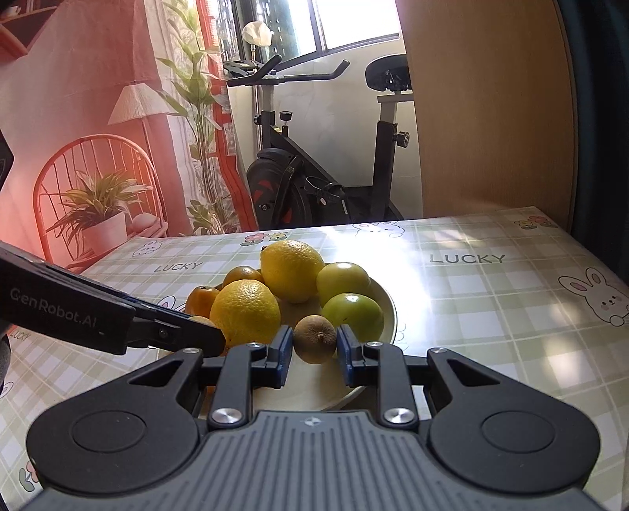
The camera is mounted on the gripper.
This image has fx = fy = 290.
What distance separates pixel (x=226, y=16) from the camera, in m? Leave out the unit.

1.262

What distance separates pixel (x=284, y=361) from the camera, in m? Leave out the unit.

0.099

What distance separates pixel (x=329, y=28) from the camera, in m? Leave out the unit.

1.148

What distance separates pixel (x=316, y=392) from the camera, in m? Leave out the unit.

0.177

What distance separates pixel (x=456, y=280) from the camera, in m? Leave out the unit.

0.264

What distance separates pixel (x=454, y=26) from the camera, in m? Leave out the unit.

0.334

